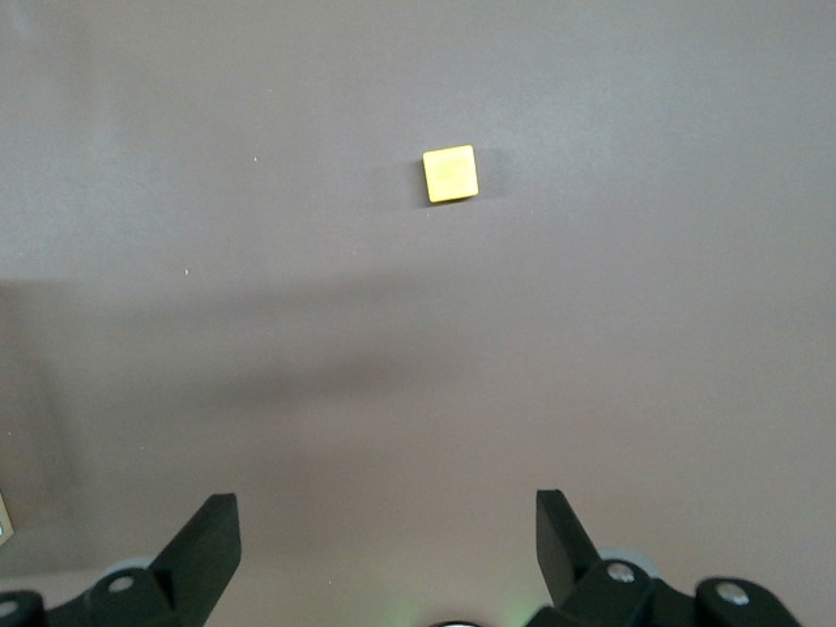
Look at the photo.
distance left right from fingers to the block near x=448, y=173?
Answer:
Right 4.2cm.
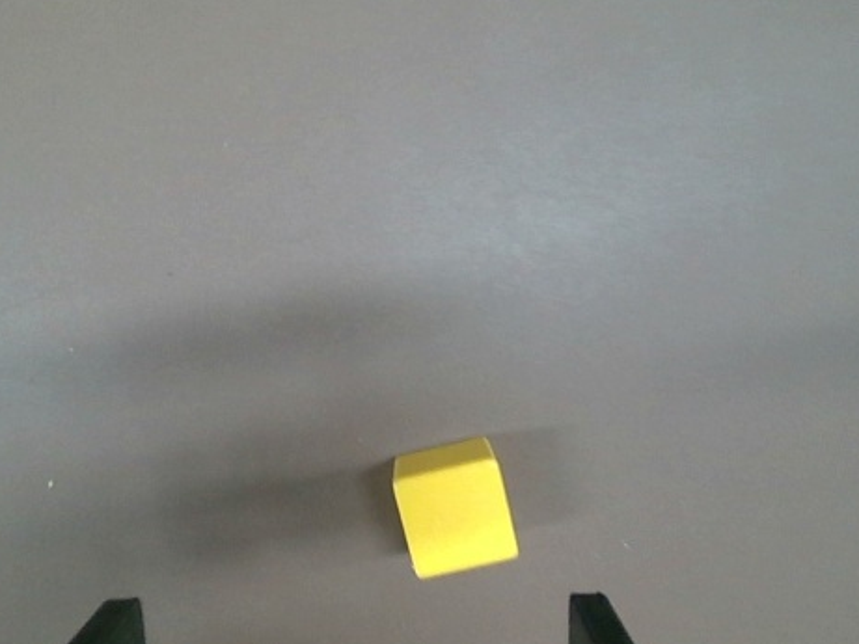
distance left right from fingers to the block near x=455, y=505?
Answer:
Right 3.6cm.
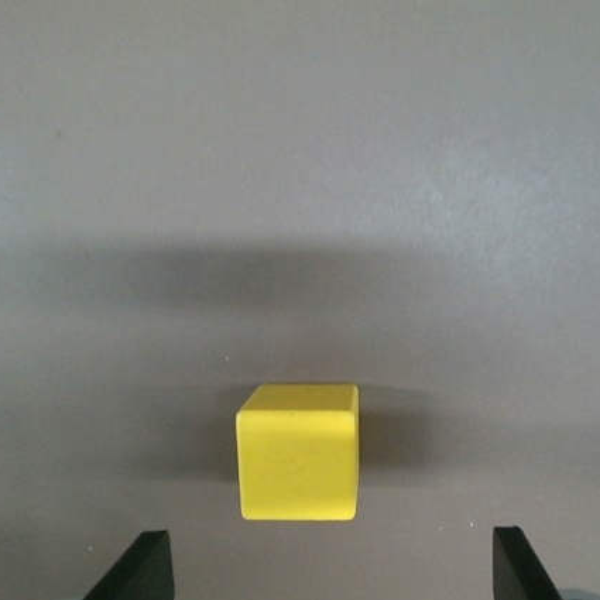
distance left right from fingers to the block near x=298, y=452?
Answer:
Left 1.9cm.
